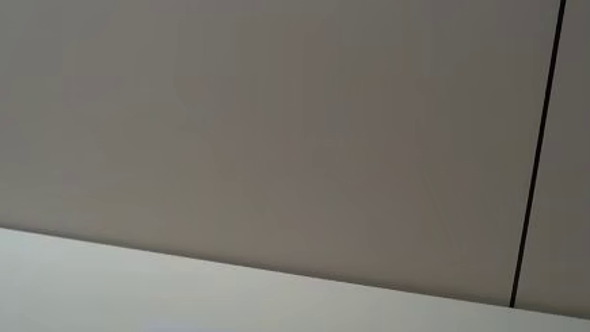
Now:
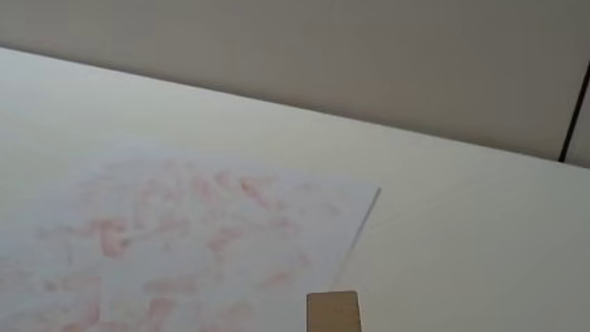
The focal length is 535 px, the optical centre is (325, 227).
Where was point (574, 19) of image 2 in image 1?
[507, 197]
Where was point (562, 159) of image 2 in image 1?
[512, 304]
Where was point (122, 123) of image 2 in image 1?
[140, 304]
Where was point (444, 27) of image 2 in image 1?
[405, 205]
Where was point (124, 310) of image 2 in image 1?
out of view
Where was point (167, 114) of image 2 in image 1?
[176, 290]
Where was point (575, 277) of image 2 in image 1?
out of view
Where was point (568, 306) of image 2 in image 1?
out of view
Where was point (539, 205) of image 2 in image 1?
out of view
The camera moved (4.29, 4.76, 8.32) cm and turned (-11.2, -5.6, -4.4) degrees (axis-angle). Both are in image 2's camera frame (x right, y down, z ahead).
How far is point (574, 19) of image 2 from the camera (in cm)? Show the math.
In image 1: (507, 197)
Lens distortion: small
Without the rotation = (507, 197) rotated by (11.2, 5.6, 4.4) degrees = (580, 104)
Parallax in y = 104 - 19 = 85 px
Pixels from centre = 104 - 227 = -123 px
Depth = (focal length * move down - pixels from centre * move ahead) / parallax = (535 * 4.76 - (-123) * 8.32) / 85 = (2546.6 - (-1023.36)) / 85 = 3569.96 / 85 = 42.0 cm
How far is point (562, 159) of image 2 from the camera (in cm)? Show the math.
In image 1: (512, 304)
Lens distortion: small
Without the rotation = (512, 304) rotated by (11.2, 5.6, 4.4) degrees = (568, 216)
Parallax in y = 216 - 159 = 57 px
Pixels from centre = 216 - 227 = -11 px
Depth = (focal length * move down - pixels from centre * move ahead) / parallax = (535 * 4.76 - (-11) * 8.32) / 57 = (2546.6 - (-91.52)) / 57 = 2638.12 / 57 = 46.3 cm
